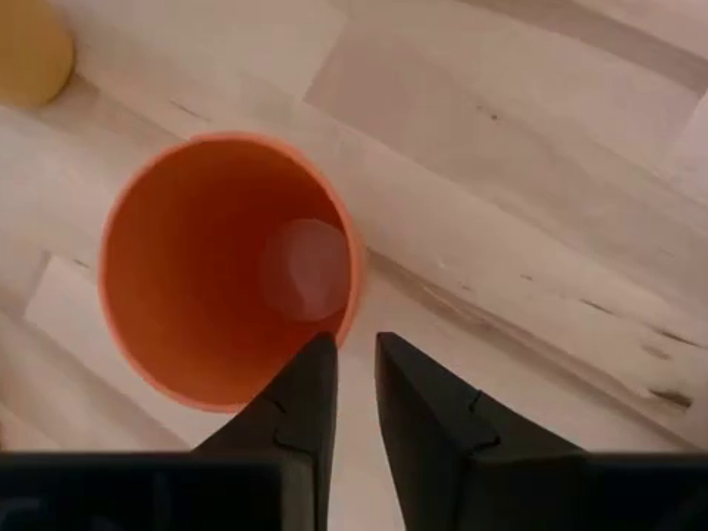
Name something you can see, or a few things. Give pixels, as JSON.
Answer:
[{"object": "red-orange cup", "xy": [229, 273]}]

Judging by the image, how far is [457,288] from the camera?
0.737 feet

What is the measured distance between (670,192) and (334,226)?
0.477ft

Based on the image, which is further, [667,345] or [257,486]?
[667,345]

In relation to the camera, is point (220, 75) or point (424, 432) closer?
point (424, 432)

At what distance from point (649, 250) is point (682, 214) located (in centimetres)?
1.9

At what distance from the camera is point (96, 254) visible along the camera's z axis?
0.252 meters

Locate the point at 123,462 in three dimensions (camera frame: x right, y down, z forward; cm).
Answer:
(-1.6, 1.4, 3.3)

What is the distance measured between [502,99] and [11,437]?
31.9 centimetres

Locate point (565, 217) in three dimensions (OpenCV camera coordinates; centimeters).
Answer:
(9.3, -2.1, 21.9)

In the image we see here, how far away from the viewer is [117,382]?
24.9 cm

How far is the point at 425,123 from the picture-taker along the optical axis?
22.8 centimetres

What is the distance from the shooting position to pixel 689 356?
211 millimetres

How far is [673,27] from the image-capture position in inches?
8.43

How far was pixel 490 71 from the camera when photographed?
0.224 meters

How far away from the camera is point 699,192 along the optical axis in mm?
212

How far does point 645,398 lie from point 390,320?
11.3cm

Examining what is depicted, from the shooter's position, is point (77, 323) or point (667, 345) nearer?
point (667, 345)
